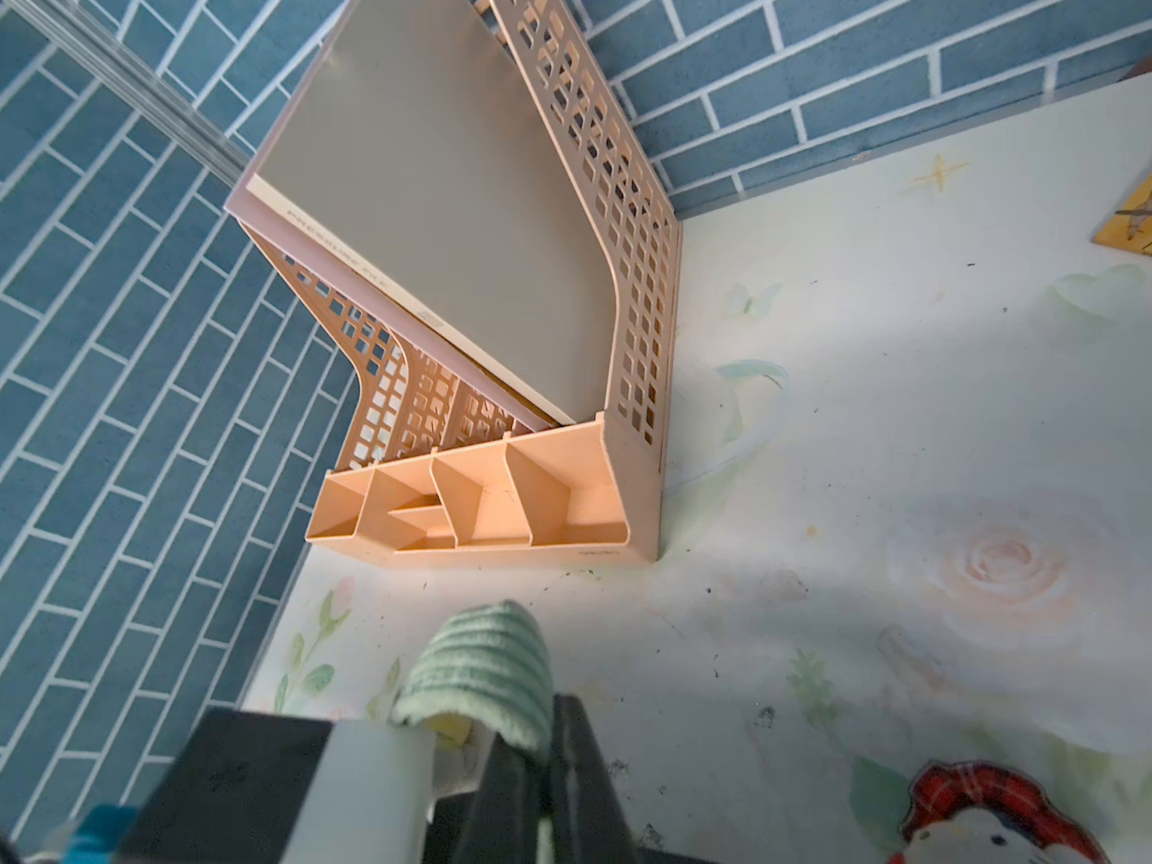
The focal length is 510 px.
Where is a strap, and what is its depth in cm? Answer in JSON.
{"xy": [490, 667], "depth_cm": 8.5}
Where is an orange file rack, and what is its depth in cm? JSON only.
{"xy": [643, 480], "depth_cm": 36.8}
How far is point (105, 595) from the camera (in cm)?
55.9
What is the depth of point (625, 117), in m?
0.430
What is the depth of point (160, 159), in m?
0.610
